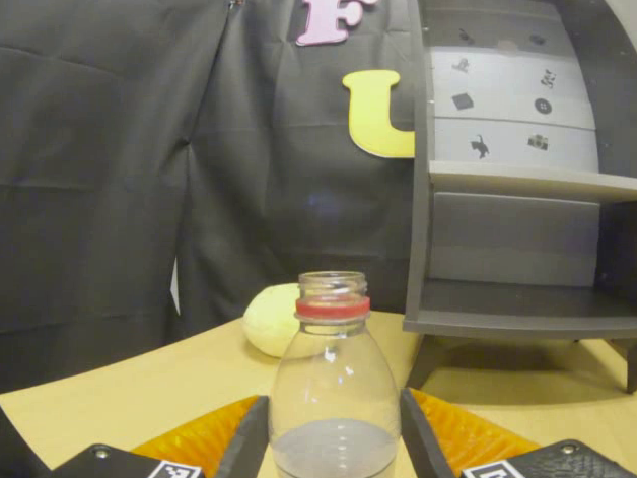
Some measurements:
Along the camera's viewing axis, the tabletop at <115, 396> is 35cm out.
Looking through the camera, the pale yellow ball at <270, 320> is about 53cm away.
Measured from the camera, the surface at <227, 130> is 99cm away.
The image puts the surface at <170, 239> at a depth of 98cm.
